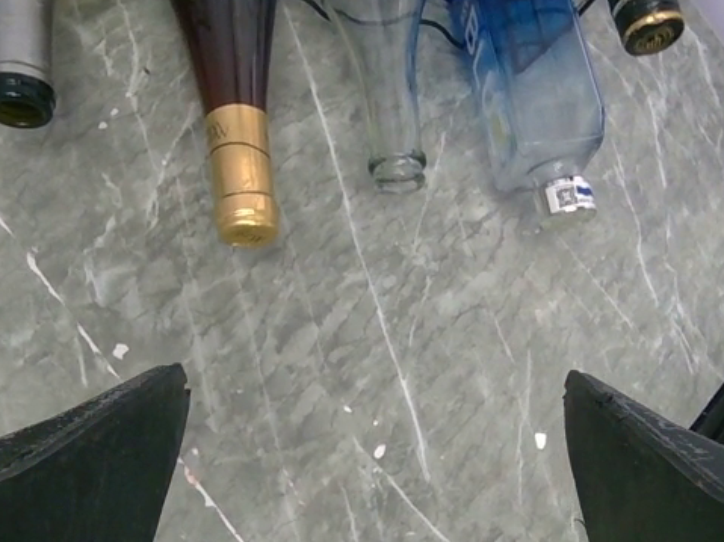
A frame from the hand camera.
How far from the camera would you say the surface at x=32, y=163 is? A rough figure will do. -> Around 13 inches
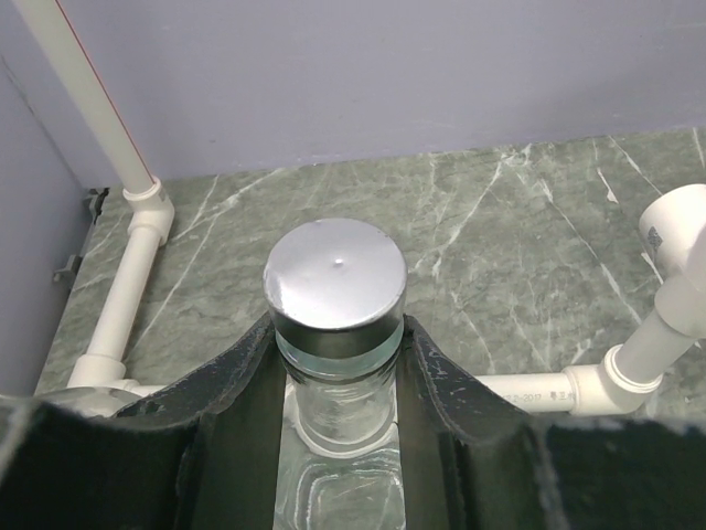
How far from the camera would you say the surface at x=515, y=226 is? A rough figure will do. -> Around 17 inches
